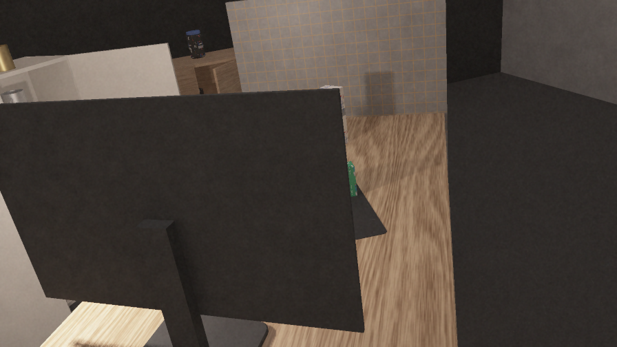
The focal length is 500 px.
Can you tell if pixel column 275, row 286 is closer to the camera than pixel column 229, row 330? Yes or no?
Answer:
yes
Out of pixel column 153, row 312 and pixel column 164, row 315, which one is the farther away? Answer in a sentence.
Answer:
Looking at pixel column 153, row 312 and pixel column 164, row 315, the one further back is pixel column 153, row 312.
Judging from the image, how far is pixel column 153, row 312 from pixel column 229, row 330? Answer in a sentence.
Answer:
Taking depth into account, pixel column 153, row 312 and pixel column 229, row 330 are 19.4 cm apart.
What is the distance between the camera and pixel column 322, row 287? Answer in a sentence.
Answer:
Along the camera's viewing axis, pixel column 322, row 287 is 74.6 cm out.
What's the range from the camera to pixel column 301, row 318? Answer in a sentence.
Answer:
Pixel column 301, row 318 appears at a camera distance of 78.7 cm.
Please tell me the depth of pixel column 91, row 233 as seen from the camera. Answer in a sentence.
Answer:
The camera sees pixel column 91, row 233 at a depth of 84.1 cm.
